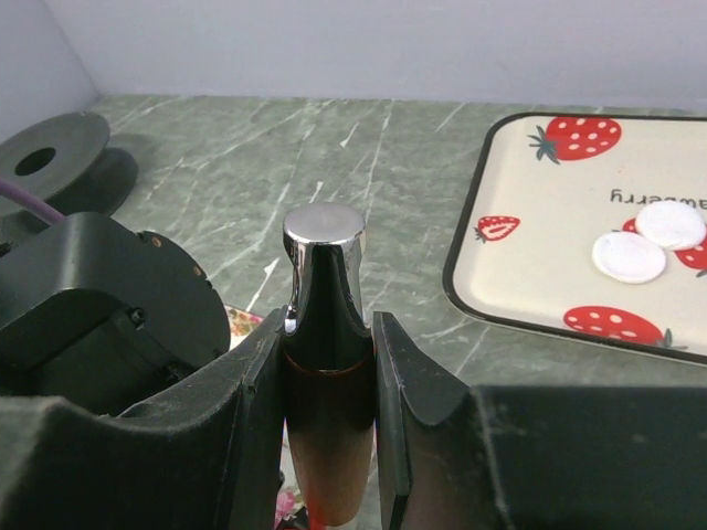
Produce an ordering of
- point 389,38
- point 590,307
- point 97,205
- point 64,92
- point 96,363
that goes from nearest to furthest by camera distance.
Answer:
point 96,363
point 590,307
point 389,38
point 97,205
point 64,92

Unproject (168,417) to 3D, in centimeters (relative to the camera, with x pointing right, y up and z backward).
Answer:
(-2.7, -2.2, -7.0)

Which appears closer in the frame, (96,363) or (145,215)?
(96,363)

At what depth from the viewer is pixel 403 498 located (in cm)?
6.9

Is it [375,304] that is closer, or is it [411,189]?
[375,304]

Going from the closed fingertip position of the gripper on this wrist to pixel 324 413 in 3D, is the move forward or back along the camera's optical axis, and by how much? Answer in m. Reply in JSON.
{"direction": "back", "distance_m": 0.029}

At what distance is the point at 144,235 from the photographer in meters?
0.17

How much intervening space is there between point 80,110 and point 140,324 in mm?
842

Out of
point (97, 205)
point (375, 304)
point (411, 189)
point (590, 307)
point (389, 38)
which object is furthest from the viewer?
point (97, 205)

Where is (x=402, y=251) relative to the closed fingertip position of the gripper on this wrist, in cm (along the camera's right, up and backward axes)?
(5.2, 3.1, -30.6)

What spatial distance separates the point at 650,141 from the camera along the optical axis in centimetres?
46.3

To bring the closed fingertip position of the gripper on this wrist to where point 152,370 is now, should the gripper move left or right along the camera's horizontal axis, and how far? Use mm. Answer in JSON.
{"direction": "left", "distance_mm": 56}

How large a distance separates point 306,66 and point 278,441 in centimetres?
60.5

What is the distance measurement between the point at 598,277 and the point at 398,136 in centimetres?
28.2

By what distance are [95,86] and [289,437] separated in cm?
90.2

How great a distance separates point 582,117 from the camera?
49.3 centimetres

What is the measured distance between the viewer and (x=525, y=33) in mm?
498

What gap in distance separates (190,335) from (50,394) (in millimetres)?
45

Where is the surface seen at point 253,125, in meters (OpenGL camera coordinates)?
(-0.137, 0.191, -0.653)

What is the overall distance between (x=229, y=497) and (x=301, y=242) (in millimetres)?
47

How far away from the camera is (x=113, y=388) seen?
0.482 feet

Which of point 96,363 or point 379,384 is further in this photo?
point 96,363

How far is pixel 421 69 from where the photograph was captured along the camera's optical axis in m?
0.58

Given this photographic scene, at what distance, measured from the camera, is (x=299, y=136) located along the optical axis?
0.61m

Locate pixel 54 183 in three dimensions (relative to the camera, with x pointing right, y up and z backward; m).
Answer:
(-0.345, 0.094, -0.548)

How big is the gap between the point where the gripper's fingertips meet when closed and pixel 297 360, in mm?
38

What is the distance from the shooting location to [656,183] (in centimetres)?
43.2
